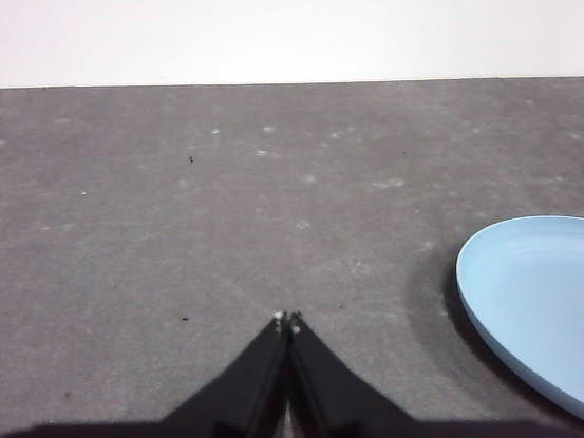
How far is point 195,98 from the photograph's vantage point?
0.675 m

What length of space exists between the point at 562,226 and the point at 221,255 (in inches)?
10.23

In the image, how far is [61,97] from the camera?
2.150ft

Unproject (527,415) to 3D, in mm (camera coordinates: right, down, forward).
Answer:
(122, 102, 248)

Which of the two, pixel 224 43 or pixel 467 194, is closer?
pixel 467 194

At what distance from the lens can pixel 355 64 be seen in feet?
2.450

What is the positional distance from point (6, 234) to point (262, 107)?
1.226 feet

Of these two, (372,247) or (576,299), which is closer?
(576,299)

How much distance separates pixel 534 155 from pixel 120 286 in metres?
0.458

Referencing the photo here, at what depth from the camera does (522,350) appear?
0.282 meters

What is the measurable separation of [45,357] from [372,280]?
0.691 ft

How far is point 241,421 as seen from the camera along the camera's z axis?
0.253 ft

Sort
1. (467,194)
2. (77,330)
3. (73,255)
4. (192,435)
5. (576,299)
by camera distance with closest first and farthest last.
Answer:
(192,435)
(77,330)
(576,299)
(73,255)
(467,194)

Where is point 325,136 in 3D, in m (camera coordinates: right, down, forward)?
(0.040, -0.097, 0.569)

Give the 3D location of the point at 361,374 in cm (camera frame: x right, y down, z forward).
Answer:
(3.9, 8.7, 26.7)

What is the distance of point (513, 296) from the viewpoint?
32.3 cm

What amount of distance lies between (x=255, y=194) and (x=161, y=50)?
36.4cm

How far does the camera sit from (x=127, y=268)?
1.110 ft

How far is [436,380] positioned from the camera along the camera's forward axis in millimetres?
265

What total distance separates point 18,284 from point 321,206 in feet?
0.793

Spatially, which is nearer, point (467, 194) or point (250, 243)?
point (250, 243)

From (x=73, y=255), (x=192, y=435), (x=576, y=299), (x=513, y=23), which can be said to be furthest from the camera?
(x=513, y=23)

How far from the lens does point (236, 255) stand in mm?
358
